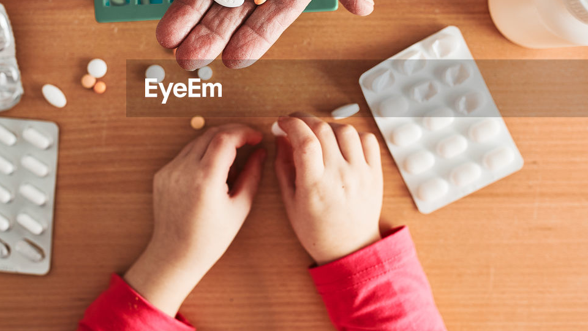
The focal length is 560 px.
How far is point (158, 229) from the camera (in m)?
0.339
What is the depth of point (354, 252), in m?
0.331
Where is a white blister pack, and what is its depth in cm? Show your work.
Position in the image: (440, 120)
Endpoints: (408, 48), (471, 192)
Size in pixels = √((471 − 408)² + (192 − 48)²) = 157 px
Actual size ≈ 9.8 cm
Distance = focal length × actual size / size in pixels = 560 × 9.8 / 157 = 35.0 cm
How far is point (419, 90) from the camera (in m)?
0.342
